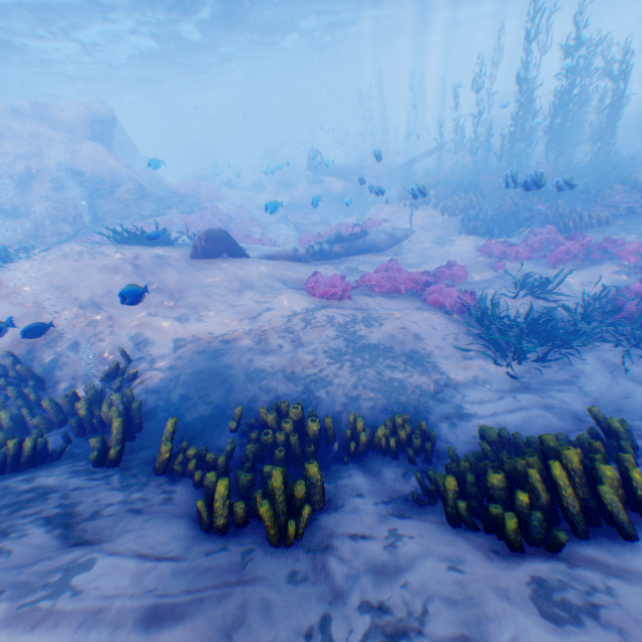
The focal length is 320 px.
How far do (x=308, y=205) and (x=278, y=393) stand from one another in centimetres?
2369

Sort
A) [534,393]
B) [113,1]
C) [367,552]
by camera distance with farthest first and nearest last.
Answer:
[113,1]
[534,393]
[367,552]

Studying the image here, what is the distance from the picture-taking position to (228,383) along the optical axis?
6.46 m

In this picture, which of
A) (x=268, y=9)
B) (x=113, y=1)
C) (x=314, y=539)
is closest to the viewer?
(x=314, y=539)

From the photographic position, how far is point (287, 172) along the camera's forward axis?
38719 millimetres

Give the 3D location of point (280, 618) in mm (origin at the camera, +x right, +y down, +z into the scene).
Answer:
(-294, 2150, 2320)

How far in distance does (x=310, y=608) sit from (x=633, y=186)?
56.3ft

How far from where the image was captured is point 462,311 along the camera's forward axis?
29.4ft

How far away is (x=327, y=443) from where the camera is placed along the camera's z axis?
17.1 ft

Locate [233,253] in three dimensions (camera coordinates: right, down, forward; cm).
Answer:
(-295, -227, 1077)

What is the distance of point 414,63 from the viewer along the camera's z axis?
215ft

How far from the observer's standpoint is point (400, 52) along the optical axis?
50.2 metres

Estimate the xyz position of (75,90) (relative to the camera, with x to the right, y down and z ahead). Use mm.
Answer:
(-29082, -27298, 38062)

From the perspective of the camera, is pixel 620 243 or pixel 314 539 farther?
pixel 620 243

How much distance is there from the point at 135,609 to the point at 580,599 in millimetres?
3061

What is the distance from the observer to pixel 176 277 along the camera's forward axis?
906cm

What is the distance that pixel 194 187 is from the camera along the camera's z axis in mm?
25406

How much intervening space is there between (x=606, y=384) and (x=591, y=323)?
2.16 meters

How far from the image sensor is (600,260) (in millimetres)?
9672

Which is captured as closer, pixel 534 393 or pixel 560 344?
pixel 534 393

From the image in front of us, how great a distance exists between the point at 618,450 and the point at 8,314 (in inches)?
468

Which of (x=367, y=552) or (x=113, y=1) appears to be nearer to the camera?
(x=367, y=552)

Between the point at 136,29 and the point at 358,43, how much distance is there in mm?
27330
